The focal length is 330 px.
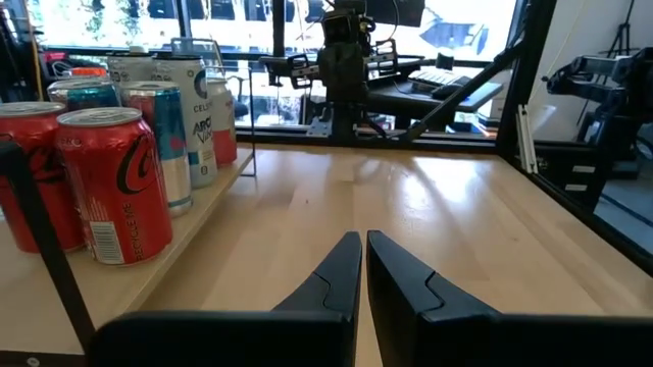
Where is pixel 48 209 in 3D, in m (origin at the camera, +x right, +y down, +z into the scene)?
(-0.221, 0.017, 0.257)

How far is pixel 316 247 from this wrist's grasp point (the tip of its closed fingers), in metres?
0.283

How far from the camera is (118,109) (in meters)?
0.269

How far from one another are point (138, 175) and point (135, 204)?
2.3cm

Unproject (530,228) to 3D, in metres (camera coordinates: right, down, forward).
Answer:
(0.272, 0.056, 0.445)

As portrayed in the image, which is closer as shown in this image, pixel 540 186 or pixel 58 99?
pixel 58 99

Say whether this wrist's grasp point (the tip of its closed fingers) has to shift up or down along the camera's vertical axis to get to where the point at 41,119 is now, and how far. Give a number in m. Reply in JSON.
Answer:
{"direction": "up", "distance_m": 0.070}

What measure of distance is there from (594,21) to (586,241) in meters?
3.134

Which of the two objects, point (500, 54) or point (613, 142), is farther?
point (613, 142)

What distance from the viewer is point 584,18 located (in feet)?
8.525

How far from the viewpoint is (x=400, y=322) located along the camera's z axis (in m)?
0.068

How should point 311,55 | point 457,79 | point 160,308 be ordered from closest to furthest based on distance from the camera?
point 160,308 < point 311,55 < point 457,79

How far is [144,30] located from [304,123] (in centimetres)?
242.6

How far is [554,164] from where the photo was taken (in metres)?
0.732

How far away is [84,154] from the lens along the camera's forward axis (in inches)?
9.03

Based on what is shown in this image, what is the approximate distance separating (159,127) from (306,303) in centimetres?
30.5

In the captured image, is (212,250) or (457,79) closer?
(212,250)

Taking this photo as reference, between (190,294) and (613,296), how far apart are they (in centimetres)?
41.9

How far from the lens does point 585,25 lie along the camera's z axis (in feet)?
8.589

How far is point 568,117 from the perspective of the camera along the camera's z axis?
9.943 feet

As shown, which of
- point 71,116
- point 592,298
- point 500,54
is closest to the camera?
point 71,116

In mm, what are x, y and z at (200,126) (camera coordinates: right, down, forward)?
(-155, -73, 396)

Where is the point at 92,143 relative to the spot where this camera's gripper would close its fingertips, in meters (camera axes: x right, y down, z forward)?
(-0.176, -0.050, 0.120)

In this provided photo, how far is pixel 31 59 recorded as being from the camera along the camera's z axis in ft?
6.274

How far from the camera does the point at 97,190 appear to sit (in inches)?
9.46

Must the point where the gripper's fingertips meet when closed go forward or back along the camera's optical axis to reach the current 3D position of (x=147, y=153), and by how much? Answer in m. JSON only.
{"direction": "forward", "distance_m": 0.148}

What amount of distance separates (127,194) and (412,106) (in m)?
0.848
